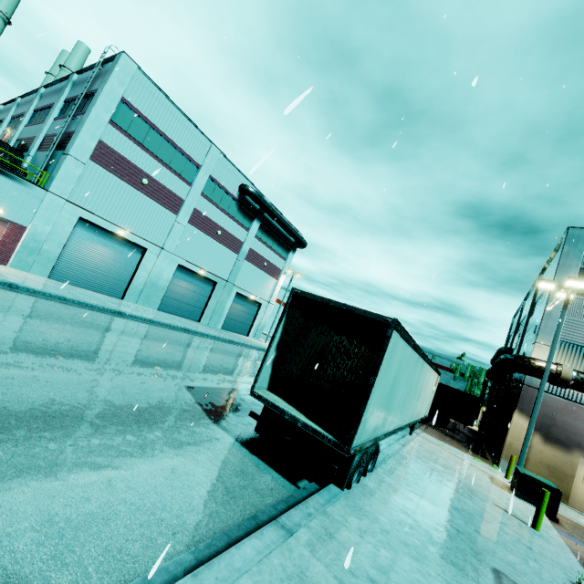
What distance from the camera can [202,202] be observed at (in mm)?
25844

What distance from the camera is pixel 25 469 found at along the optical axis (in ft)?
12.8

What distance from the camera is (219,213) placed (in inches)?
1088

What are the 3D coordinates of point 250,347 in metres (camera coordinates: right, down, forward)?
(-3.93, 5.22, 27.62)

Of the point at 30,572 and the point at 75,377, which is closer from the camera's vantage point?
the point at 30,572

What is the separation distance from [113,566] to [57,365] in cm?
593

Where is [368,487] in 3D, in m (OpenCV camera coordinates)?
(1.82, 4.68, 6.98)

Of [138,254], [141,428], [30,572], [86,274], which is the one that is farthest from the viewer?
[138,254]

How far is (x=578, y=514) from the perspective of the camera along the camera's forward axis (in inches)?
550

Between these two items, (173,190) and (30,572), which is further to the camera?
(173,190)

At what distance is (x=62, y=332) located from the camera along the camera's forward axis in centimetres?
1002

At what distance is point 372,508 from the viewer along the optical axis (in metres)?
6.07

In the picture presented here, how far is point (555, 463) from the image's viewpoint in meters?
15.2

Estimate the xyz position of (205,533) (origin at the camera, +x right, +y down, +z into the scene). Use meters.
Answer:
(-1.20, 3.35, 4.05)

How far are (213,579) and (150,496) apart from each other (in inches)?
68.3

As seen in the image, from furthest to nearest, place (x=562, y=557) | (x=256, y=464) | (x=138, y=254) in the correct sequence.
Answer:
1. (x=138, y=254)
2. (x=562, y=557)
3. (x=256, y=464)

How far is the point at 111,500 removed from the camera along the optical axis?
13.0ft

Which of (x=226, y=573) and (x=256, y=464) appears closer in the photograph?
(x=226, y=573)

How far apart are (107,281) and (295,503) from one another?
853 inches

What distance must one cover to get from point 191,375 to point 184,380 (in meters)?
0.96

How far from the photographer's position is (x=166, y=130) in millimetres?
21875

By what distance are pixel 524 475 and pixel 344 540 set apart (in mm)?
11705

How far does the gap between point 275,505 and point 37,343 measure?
7866 mm
